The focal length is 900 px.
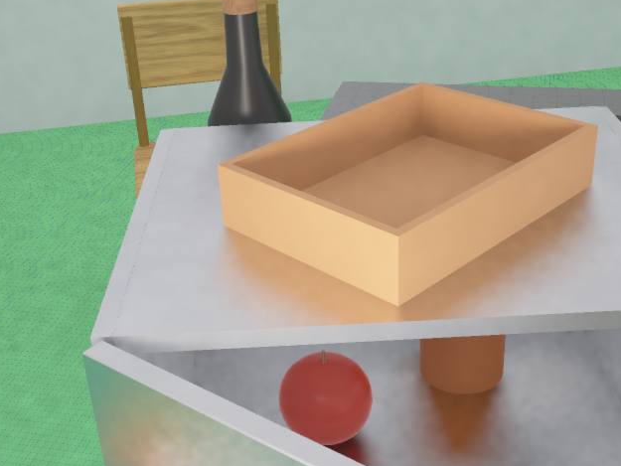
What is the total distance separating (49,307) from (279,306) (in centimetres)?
227.9

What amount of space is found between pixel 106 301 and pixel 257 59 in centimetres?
33.8

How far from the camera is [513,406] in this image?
70.9 cm

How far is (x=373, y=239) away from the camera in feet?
1.580

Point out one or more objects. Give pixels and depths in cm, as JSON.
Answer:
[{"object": "tray", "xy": [404, 181], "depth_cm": 62.1}]

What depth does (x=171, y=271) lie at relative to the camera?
1.743 ft

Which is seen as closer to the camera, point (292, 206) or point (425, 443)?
point (292, 206)

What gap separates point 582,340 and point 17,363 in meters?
1.924

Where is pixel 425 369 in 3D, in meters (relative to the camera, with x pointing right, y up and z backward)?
(0.095, -0.112, -0.738)

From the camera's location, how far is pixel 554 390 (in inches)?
28.49

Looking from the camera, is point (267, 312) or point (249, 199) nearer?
point (267, 312)

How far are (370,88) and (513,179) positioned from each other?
0.922 meters

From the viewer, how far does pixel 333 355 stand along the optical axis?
67.3 cm

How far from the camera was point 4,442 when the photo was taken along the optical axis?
6.932ft

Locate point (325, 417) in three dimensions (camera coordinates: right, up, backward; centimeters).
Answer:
(1.1, -13.2, -64.3)

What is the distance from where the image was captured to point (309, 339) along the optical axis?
1.566ft

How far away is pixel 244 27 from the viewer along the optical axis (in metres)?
0.758
